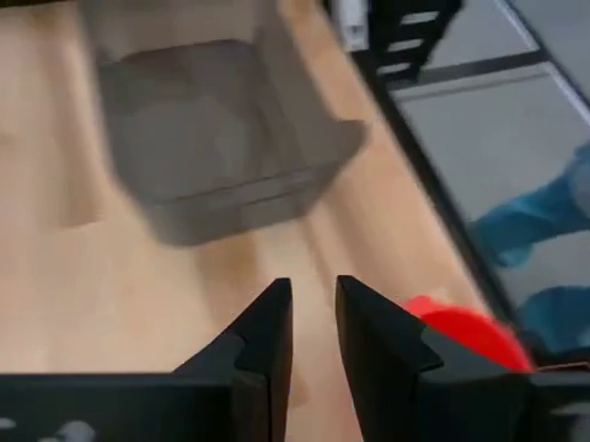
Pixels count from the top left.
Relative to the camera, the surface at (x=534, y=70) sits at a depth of 167.7 centimetres.
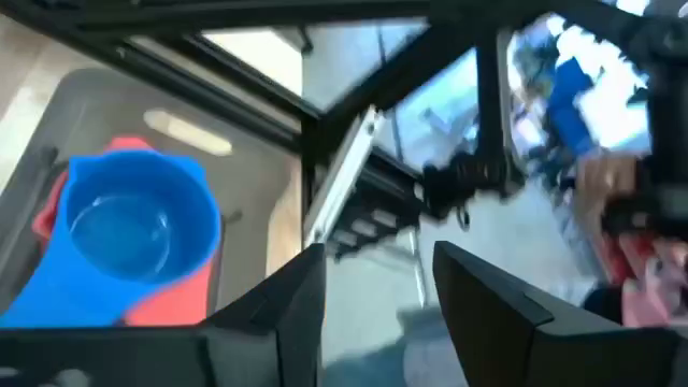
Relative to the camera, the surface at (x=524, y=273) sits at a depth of 304.5 centimetres.
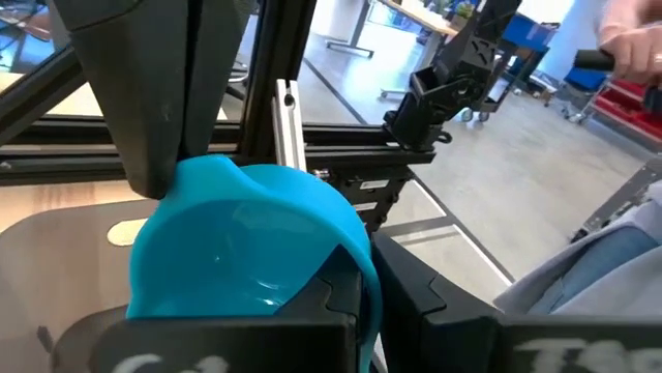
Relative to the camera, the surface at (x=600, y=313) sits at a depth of 56.5 centimetres.
